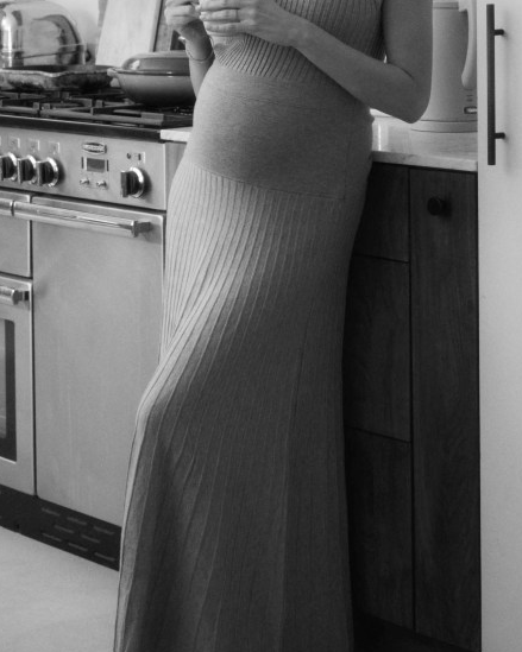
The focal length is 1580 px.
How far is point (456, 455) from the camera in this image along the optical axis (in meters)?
2.49

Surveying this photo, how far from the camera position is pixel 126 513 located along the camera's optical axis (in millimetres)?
2441

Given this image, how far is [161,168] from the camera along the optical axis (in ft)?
9.32

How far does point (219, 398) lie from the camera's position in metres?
2.42

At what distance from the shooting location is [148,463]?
2407mm

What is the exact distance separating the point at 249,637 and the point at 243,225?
0.65m

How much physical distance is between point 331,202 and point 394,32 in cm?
28

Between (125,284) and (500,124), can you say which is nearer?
(500,124)

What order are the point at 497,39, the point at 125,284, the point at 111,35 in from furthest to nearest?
the point at 111,35
the point at 125,284
the point at 497,39

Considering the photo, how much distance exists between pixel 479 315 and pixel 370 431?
0.32m

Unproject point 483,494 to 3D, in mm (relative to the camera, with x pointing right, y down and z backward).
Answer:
(341, 258, -2449)

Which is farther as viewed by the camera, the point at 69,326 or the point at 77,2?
the point at 77,2

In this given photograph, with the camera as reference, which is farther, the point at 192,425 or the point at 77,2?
the point at 77,2

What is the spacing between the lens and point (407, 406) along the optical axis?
254 centimetres

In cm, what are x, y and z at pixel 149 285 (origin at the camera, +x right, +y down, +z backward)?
(-21, -7, -290)

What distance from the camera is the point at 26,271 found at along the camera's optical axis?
3.17 metres

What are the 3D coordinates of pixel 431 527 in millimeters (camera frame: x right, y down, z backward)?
(271, 321, -2544)

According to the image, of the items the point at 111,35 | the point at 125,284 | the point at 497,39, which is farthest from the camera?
the point at 111,35

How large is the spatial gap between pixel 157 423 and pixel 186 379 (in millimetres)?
79

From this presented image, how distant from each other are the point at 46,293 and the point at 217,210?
0.78m

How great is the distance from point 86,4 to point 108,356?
4.46ft

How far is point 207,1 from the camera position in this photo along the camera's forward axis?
235 centimetres

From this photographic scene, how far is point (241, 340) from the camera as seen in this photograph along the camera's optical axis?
243 cm
